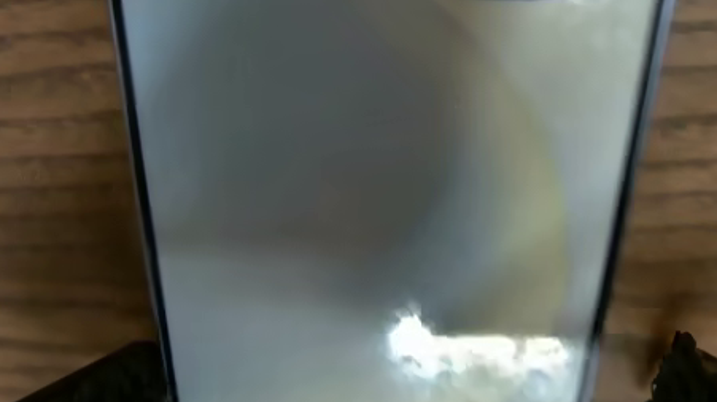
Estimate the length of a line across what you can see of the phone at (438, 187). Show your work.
Physical span ≈ 7.6 cm
Edges: (137, 187), (631, 187)
Span in the image = 631 - 137 = 494 px
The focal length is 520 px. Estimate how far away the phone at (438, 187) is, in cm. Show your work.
Distance from the camera = focal length * physical span / span in the image = 520 * 7.6 / 494 = 8.0 cm
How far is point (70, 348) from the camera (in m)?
0.10
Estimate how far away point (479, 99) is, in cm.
7.3
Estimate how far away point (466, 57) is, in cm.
7.1
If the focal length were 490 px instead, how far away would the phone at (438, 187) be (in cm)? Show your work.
Distance from the camera = focal length * physical span / span in the image = 490 * 7.6 / 494 = 7.5 cm
